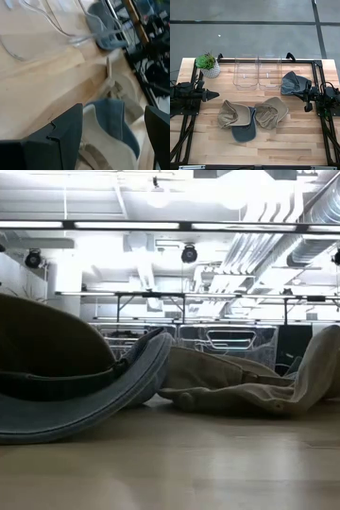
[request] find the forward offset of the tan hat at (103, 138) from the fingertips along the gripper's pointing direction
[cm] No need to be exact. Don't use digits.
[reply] sixteen centimetres
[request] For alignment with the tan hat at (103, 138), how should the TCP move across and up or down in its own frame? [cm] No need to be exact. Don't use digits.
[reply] one centimetre to the left; fifteen centimetres down
